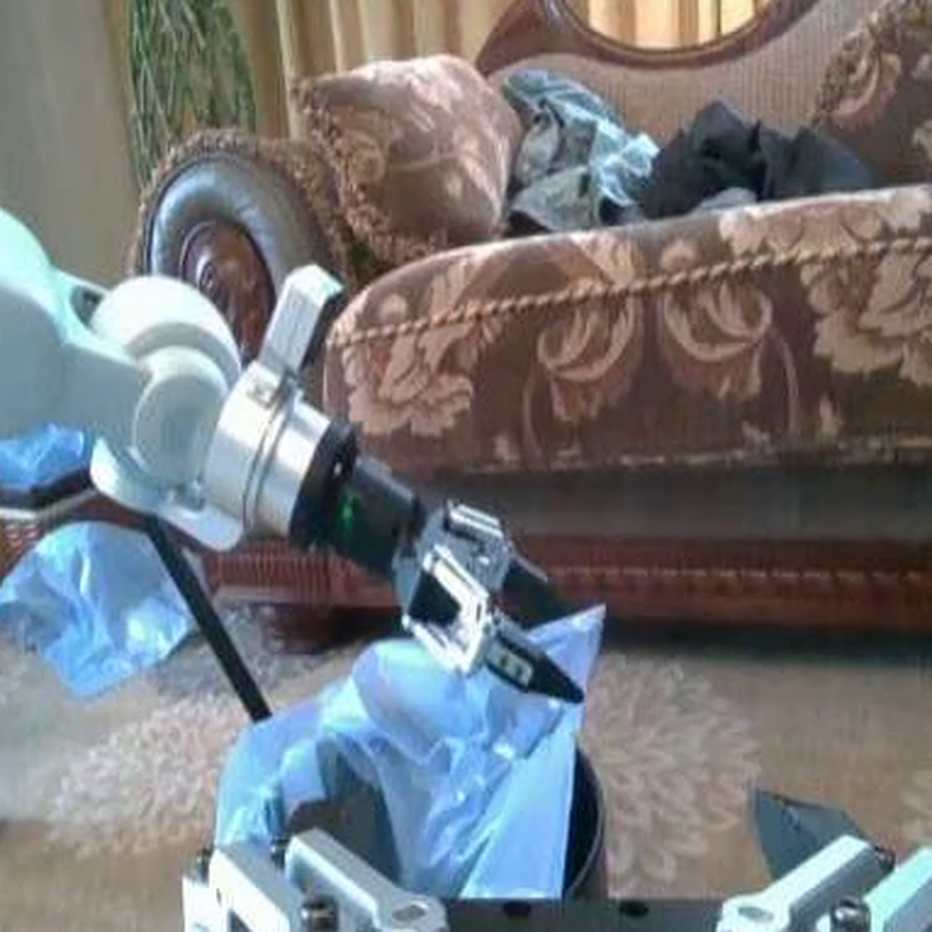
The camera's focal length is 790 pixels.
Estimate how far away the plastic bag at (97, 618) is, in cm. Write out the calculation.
Real size ≈ 29.8 cm
Endpoints: (33, 547), (143, 668)
Size in pixels = sqrt((143 - 33)^2 + (668 - 547)^2) = 164 px
Distance = focal length * real size / size in pixels = 790 * 29.8 / 164 = 143.5 cm
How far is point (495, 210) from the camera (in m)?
1.326
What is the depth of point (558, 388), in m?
0.997
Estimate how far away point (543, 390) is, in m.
1.003
